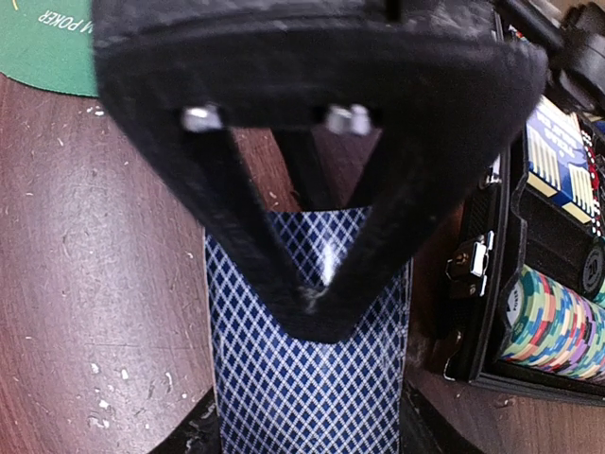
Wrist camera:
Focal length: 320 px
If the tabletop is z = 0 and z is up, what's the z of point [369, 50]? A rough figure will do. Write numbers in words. one hundred one millimetres
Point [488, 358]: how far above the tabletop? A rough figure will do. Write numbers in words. thirty-two millimetres
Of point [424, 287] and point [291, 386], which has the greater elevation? point [291, 386]
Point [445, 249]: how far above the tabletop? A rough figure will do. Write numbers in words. zero millimetres
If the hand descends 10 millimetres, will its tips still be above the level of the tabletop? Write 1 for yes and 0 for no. 1
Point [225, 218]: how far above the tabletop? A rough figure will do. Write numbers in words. sixty-six millimetres
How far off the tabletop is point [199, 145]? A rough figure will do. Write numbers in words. seventy-seven millimetres
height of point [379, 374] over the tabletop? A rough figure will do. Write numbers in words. thirty-nine millimetres
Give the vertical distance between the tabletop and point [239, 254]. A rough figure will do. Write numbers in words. fifty-eight millimetres
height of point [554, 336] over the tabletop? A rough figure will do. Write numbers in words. forty-four millimetres
